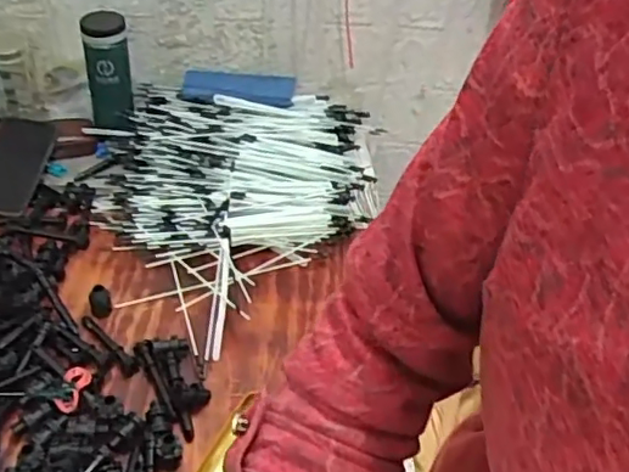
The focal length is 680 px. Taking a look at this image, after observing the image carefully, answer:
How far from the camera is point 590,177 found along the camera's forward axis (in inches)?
8.11

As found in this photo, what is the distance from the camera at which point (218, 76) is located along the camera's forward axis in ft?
3.447

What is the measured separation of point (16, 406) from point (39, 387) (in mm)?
28

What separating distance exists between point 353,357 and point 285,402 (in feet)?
0.151

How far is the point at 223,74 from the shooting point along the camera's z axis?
41.54 inches

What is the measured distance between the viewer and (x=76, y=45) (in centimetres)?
105.8

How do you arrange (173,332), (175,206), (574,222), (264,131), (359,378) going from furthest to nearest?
(264,131), (175,206), (173,332), (359,378), (574,222)

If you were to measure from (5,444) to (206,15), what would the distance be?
66.6 cm

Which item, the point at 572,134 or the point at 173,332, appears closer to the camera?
the point at 572,134

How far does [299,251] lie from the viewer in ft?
2.812

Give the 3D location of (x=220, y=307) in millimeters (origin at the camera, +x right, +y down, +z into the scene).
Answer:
(-104, 79, 750)

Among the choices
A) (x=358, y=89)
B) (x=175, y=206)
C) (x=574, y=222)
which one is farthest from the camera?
(x=358, y=89)

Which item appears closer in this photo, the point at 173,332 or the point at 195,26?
the point at 173,332

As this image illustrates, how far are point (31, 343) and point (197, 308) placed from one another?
7.12 inches

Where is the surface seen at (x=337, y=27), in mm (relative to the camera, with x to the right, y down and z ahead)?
(35, -318, 1044)

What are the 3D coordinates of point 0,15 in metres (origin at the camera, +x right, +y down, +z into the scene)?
(-0.474, -0.333, 1.010)

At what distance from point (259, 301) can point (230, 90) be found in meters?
0.380

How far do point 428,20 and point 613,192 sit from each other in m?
0.904

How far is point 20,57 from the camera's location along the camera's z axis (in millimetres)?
1023

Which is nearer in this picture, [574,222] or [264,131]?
[574,222]

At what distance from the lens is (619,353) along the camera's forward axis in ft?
0.631

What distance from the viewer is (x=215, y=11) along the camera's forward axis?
102.7 centimetres

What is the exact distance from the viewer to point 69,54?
3.498 feet
